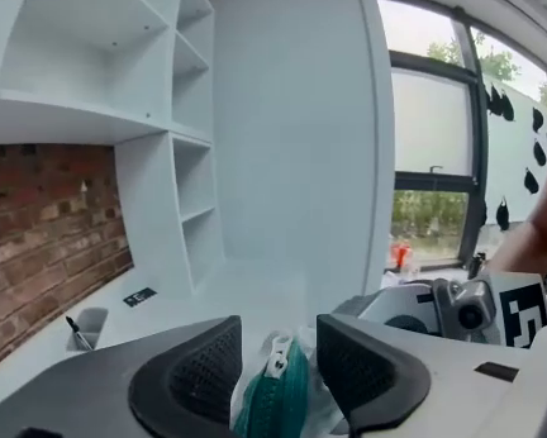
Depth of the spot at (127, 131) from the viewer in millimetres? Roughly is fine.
389 mm
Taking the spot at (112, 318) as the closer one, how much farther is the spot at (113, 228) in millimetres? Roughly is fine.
157 mm
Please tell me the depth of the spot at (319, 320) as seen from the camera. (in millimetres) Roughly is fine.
99 mm
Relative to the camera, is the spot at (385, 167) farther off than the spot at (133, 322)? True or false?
true
